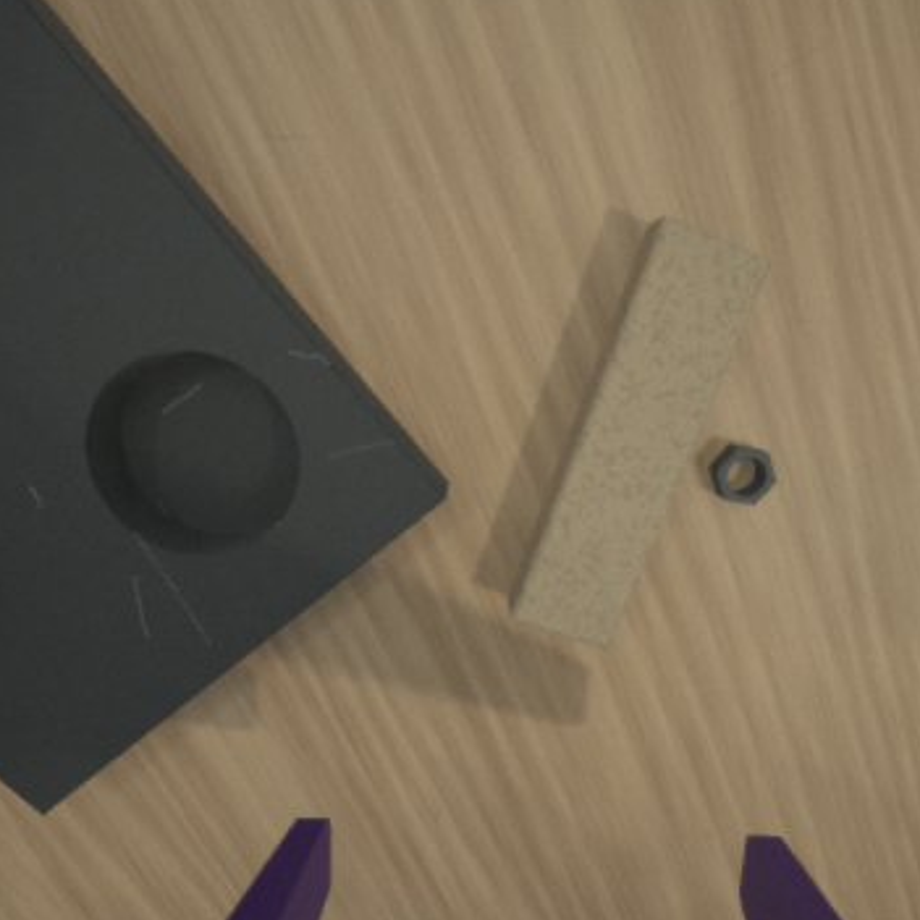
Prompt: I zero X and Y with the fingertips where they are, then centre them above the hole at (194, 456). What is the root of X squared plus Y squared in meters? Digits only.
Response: 0.077

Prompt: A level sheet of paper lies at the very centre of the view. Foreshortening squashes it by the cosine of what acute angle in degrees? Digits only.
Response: 11

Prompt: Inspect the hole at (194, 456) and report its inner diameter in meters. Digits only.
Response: 0.032

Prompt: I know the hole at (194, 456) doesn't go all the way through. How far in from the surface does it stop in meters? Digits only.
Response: 0.011

